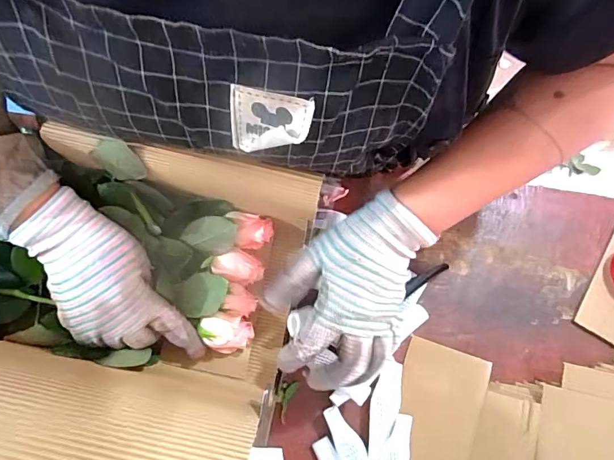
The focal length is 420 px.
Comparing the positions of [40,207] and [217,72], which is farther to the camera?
[40,207]

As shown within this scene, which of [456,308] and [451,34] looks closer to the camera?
[451,34]

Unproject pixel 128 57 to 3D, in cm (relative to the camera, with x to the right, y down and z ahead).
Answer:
(-8.5, -8.2, 20.0)

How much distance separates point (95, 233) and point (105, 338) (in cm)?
8.4

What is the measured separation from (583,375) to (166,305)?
1.236ft

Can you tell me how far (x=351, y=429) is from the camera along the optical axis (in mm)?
405

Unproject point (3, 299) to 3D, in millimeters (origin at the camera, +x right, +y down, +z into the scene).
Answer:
(-267, 61, 366)

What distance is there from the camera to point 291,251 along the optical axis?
0.405m

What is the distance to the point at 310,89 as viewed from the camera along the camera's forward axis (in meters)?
0.207

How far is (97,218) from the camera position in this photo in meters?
0.329

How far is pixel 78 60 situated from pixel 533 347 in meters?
0.464

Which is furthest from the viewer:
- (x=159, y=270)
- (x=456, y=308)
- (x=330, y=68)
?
(x=456, y=308)

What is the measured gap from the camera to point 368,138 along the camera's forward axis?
24.1 cm

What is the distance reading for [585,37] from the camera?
23.9 cm

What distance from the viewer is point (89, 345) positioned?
13.35 inches

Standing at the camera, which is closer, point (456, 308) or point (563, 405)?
point (563, 405)

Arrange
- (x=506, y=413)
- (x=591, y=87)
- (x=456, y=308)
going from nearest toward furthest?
(x=591, y=87) < (x=506, y=413) < (x=456, y=308)

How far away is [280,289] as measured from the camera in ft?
1.090

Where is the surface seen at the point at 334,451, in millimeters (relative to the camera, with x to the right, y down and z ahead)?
(26, 210, 400)

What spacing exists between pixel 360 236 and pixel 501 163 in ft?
0.369

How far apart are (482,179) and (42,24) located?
28.2 centimetres

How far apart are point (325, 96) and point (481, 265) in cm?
32.6

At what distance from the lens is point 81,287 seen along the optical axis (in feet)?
1.034
